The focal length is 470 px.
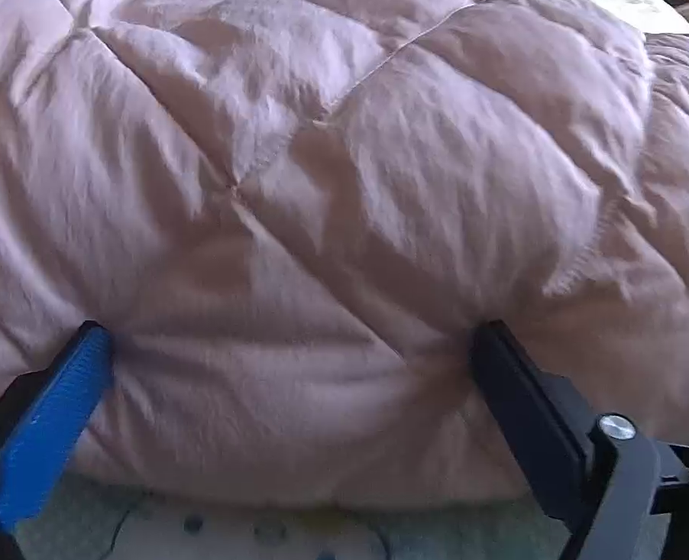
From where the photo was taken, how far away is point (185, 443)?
0.109 meters

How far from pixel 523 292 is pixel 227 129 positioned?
8.0 cm

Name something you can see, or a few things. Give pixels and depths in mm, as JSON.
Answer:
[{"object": "pink quilted garment", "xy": [290, 143], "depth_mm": 102}]

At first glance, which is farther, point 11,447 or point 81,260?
point 81,260

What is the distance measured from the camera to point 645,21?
0.571m

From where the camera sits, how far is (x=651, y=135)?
114mm

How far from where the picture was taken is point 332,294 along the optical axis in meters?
0.104

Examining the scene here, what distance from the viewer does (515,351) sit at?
98mm

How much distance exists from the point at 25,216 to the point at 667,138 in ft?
0.583

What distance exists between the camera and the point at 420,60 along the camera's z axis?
0.364 feet

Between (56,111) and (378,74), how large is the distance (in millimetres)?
82

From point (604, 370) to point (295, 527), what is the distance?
0.109 metres

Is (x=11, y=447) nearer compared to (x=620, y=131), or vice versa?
(x=11, y=447)

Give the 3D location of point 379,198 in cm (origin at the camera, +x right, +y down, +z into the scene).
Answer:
(0.8, -1.7, 10.0)

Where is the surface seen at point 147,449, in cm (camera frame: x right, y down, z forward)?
(-5.0, 4.6, 11.0)

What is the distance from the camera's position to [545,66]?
0.363 feet

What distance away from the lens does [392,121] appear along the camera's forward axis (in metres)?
0.102
